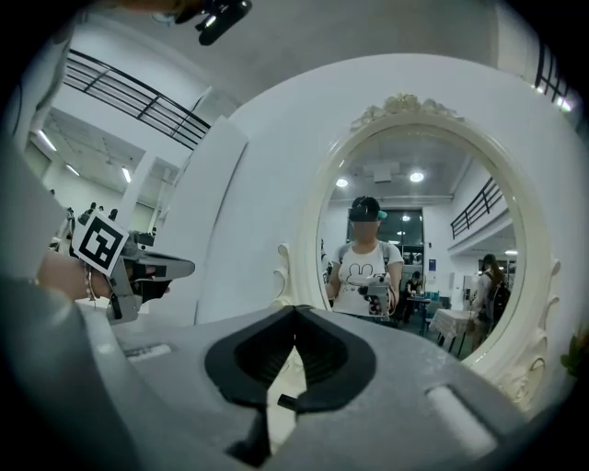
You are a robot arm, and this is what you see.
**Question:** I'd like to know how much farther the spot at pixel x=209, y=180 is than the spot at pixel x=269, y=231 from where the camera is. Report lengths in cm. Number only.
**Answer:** 21.4

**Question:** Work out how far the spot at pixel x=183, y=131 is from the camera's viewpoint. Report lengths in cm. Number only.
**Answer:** 201.5

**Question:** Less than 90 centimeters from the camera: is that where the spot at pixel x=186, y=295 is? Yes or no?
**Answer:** Yes.

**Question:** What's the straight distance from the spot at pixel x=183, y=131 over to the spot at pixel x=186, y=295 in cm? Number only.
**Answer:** 338.6

